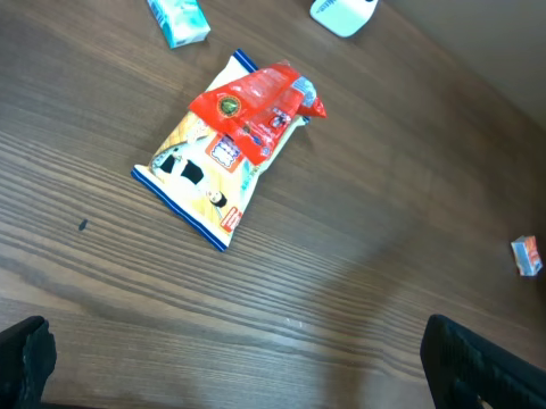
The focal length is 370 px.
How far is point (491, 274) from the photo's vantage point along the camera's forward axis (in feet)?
2.49

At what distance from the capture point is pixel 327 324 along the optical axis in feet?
1.70

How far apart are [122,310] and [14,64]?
276mm

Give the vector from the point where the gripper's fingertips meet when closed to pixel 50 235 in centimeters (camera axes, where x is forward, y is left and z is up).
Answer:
(25.1, 21.1, 0.3)

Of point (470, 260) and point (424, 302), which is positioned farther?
point (470, 260)

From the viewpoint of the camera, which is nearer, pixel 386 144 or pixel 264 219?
pixel 264 219

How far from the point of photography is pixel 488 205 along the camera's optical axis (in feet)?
2.60

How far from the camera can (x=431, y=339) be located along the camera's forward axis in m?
0.10

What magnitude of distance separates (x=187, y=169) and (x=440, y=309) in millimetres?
508

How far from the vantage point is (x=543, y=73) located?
82.5 centimetres

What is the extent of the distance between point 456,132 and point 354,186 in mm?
320

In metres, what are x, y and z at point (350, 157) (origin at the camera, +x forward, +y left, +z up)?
(0.593, -0.120, 0.074)

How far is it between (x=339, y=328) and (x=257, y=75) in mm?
360

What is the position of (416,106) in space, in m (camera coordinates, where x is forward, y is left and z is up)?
(0.706, -0.263, 0.182)

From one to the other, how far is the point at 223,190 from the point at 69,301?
196 mm

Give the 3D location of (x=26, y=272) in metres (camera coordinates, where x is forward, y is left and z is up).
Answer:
(0.330, 0.235, -0.065)

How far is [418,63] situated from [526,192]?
1.352ft

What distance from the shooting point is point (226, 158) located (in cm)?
41.9

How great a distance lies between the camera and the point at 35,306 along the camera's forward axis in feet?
1.08

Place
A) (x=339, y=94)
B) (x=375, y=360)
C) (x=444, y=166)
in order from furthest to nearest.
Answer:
(x=444, y=166) > (x=339, y=94) > (x=375, y=360)

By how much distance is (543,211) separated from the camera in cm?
91.4

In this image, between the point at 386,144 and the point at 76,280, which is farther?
the point at 386,144

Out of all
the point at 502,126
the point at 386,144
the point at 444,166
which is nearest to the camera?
the point at 386,144

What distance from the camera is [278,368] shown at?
1.524 ft

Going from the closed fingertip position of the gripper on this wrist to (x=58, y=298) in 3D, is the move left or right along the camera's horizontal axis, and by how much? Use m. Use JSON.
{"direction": "left", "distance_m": 0.200}

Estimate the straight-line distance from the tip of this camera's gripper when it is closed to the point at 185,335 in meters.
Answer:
0.34

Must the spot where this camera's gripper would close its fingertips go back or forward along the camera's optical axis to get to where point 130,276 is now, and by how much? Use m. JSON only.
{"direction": "forward", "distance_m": 0.288}
